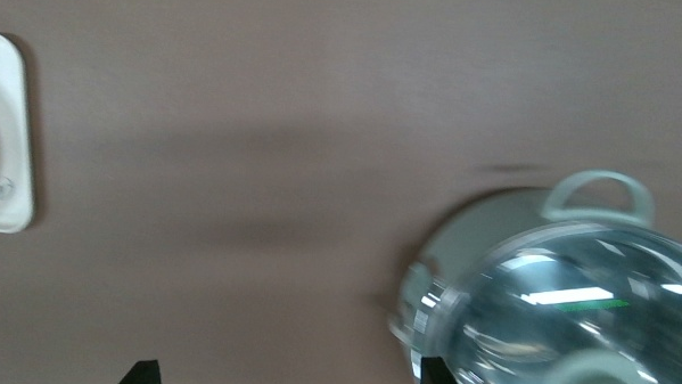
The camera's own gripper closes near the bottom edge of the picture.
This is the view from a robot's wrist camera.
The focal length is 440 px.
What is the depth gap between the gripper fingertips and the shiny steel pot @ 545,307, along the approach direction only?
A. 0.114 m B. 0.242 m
B
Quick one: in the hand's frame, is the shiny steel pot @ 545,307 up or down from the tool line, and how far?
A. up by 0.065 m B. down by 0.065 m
B
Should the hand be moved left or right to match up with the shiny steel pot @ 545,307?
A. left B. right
B
